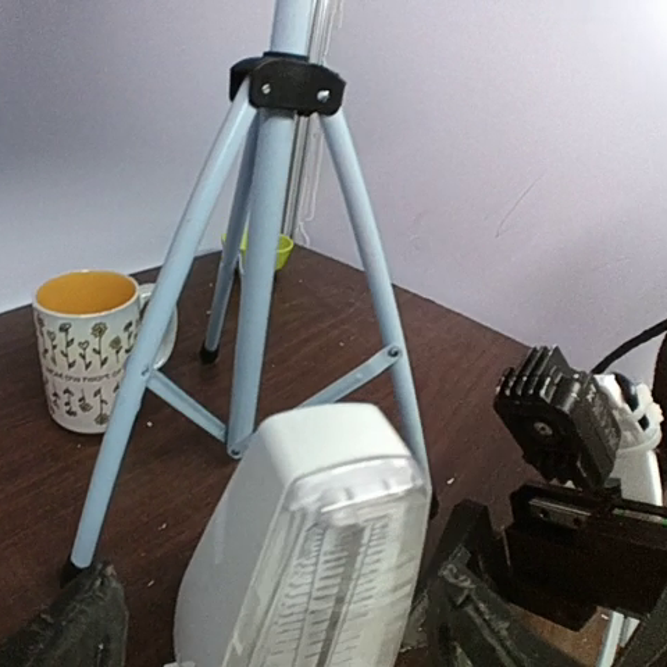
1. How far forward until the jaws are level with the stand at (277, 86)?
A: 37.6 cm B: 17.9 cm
B
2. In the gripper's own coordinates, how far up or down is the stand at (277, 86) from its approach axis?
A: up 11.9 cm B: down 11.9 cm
A
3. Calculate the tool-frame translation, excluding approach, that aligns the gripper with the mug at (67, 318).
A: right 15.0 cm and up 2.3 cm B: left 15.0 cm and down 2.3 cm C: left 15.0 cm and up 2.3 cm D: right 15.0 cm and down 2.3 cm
B
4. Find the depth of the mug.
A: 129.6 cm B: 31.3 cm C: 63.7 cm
B
